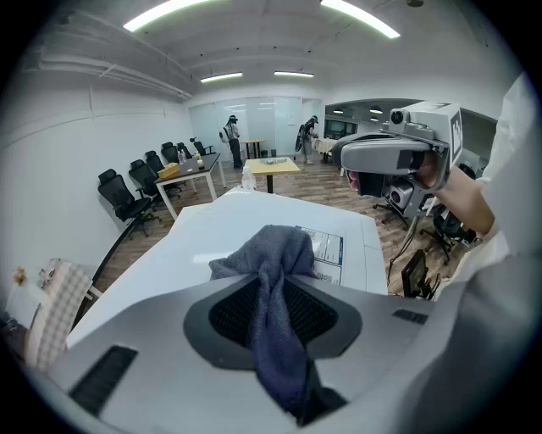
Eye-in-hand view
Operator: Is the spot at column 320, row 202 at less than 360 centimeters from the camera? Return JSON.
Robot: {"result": true}
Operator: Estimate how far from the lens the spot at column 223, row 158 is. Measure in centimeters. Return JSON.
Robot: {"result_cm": 464.6}
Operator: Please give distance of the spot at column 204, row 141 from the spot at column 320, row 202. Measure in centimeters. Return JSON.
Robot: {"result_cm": 471.3}
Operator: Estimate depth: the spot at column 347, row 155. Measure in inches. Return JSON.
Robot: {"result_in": 4.1}
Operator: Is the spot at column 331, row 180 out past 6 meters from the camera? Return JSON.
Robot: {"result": false}
